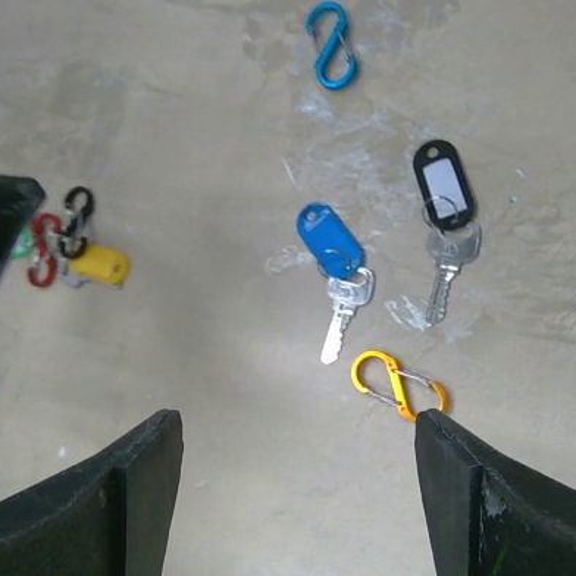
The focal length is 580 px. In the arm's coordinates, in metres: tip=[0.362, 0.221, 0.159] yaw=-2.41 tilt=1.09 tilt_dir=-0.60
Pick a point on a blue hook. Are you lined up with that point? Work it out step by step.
Blue hook: pixel (337, 40)
Where the gripper would land, going straight down: (426, 431)
Gap right in the picture ≈ -0.038 m
Gap up in the picture ≈ 0.213 m
Picture right, in the arm's axes = (cos(yaw), sin(yaw)) = (cos(-2.41), sin(-2.41)) = (-0.744, -0.668)
Picture up, in the arm's axes = (-sin(yaw), cos(yaw)) = (0.668, -0.744)
Move = gap right · picture right + gap up · picture up = -0.038 · (-0.744, -0.668) + 0.213 · (0.668, -0.744) = (0.171, -0.133) m
New position = tip + move = (0.362, 0.221) + (0.171, -0.133) = (0.533, 0.088) m
Length of the move = √(0.171² + (-0.133)²) = 0.217 m
Lined up (within 0.02 m)? 0.217 ≥ 0.02, so no
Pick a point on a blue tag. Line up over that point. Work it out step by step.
Blue tag: pixel (326, 235)
Where the gripper would land, going straight down: (426, 431)
Gap right in the picture ≈ -0.047 m
Gap up in the picture ≈ 0.103 m
Picture right, in the arm's axes = (cos(yaw), sin(yaw)) = (cos(-2.41), sin(-2.41)) = (-0.744, -0.668)
Picture up, in the arm's axes = (-sin(yaw), cos(yaw)) = (0.668, -0.744)
Move = gap right · picture right + gap up · picture up = -0.047 · (-0.744, -0.668) + 0.103 · (0.668, -0.744) = (0.104, -0.045) m
New position = tip + move = (0.362, 0.221) + (0.104, -0.045) = (0.466, 0.176) m
Length of the move = √(0.104² + (-0.045)²) = 0.113 m
Lined up already (within 0.02 m)? 0.113 ≥ 0.02, so no
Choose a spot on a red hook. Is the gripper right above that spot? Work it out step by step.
Red hook: pixel (46, 256)
Where the gripper would land, going straight down: (426, 431)
Gap right in the picture ≈ -0.252 m
Gap up in the picture ≈ 0.122 m
Picture right, in the arm's axes = (cos(yaw), sin(yaw)) = (cos(-2.41), sin(-2.41)) = (-0.744, -0.668)
Picture up, in the arm's axes = (-sin(yaw), cos(yaw)) = (0.668, -0.744)
Move = gap right · picture right + gap up · picture up = -0.252 · (-0.744, -0.668) + 0.122 · (0.668, -0.744) = (0.269, 0.078) m
New position = tip + move = (0.362, 0.221) + (0.269, 0.078) = (0.631, 0.299) m
Length of the move = √(0.269² + 0.078²) = 0.280 m
Lined up (within 0.02 m)? 0.280 ≥ 0.02, so no
